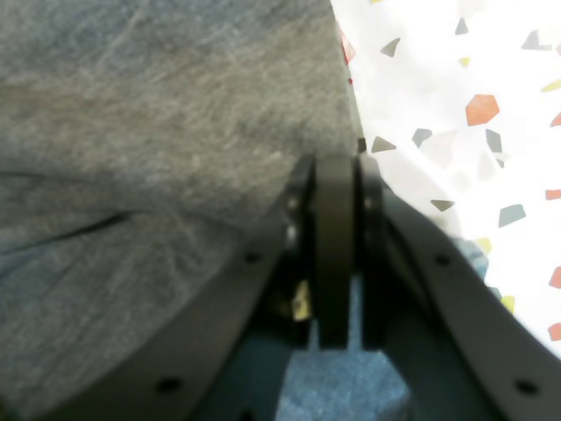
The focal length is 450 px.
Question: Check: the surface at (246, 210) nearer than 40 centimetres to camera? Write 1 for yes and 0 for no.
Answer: 1

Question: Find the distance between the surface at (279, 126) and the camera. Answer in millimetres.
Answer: 156 millimetres

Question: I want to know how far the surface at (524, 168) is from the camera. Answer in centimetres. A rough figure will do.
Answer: 17 centimetres

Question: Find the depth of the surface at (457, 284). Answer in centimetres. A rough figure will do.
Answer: 7 centimetres

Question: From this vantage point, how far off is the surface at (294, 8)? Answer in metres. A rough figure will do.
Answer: 0.15 metres

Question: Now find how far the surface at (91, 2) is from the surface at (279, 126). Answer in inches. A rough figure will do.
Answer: 3 inches

